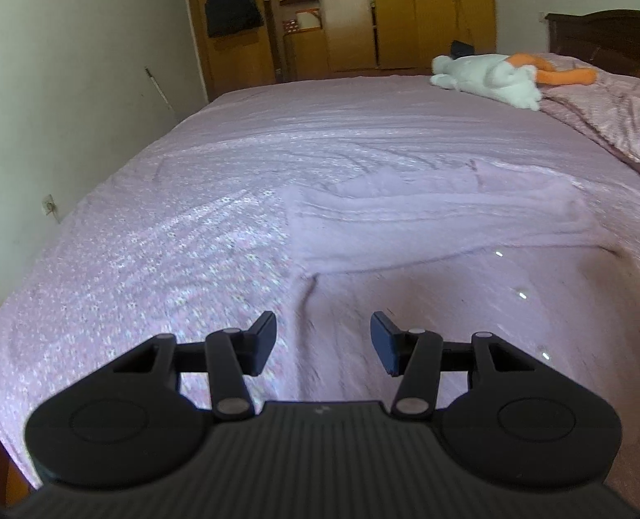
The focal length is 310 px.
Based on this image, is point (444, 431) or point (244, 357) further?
point (244, 357)

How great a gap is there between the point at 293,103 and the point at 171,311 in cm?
85.3

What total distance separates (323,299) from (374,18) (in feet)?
8.951

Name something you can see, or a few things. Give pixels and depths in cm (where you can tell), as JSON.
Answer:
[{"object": "lilac garment", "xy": [425, 224], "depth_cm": 36.3}, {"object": "rumpled pink blanket", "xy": [607, 113]}, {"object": "pink bedspread", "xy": [153, 245], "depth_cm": 39.4}, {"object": "pale wall", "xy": [71, 113]}]

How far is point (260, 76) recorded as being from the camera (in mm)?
2719

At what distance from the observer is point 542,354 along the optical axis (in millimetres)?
209

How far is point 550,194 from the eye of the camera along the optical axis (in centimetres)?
39.0

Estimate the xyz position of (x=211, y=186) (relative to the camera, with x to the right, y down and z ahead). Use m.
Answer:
(-0.191, -0.127, 0.506)

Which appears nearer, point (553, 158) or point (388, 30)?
point (553, 158)

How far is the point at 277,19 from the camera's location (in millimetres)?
2349

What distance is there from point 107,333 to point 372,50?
2776 millimetres

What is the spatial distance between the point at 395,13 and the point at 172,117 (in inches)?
86.04

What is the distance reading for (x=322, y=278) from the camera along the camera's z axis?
0.313m

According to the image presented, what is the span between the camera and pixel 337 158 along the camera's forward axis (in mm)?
541

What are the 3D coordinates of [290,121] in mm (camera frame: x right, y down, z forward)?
(-79, -368, 756)

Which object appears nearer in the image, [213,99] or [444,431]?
[444,431]

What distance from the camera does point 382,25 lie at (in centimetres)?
201.5

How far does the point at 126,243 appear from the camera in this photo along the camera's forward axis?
0.404 metres
